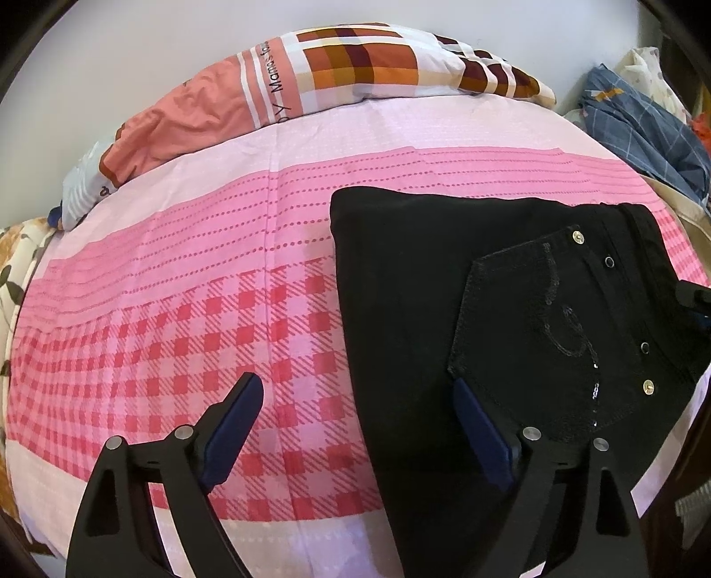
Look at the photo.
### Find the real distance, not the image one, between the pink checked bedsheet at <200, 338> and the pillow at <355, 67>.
0.391 metres

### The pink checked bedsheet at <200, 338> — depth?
0.161 metres

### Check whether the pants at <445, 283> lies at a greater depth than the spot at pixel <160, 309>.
no

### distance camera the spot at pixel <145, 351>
0.158 metres

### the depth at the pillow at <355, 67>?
0.285 metres

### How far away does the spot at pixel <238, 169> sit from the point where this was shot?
0.265 metres

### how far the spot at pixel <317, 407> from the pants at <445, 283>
0.092 metres

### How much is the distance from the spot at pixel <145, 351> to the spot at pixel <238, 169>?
0.216 metres

